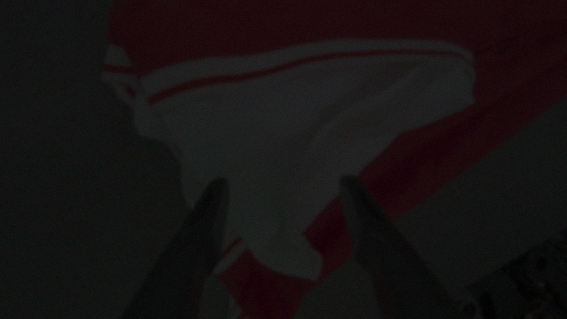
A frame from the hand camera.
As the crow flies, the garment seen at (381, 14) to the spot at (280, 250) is 15 centimetres.
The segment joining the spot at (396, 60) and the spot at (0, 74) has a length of 22 centimetres.
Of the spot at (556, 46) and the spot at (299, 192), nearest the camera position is the spot at (299, 192).
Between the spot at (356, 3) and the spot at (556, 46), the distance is 16 centimetres.
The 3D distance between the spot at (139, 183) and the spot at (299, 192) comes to 9 centimetres.
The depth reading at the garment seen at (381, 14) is 16 centimetres.
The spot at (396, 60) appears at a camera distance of 16 centimetres.
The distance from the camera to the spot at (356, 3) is 15 centimetres.
